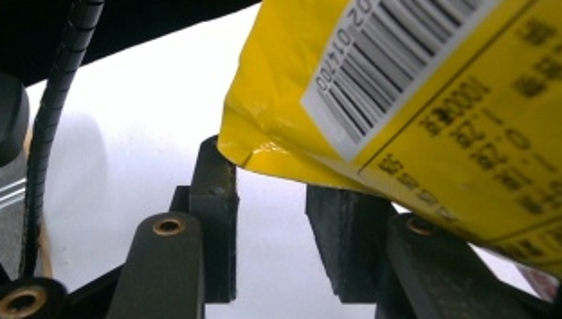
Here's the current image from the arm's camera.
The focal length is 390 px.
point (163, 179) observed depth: 26.2 cm.
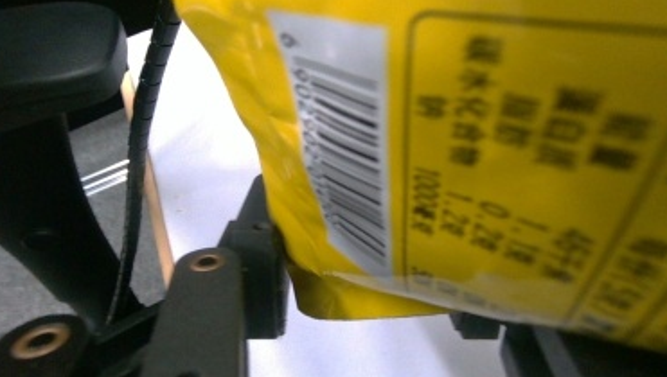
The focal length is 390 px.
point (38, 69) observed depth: 18.2 cm.
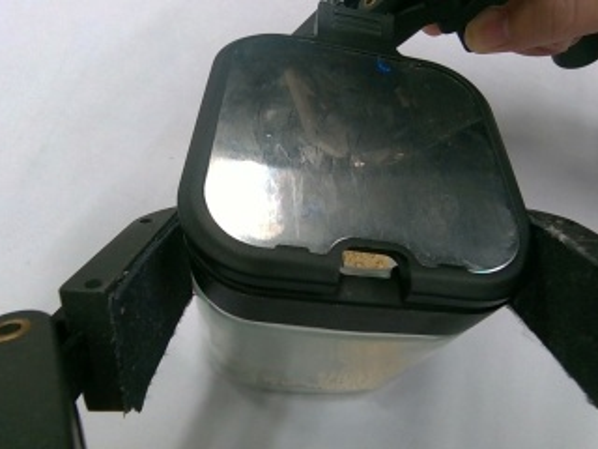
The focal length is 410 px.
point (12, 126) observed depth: 18.9 cm.
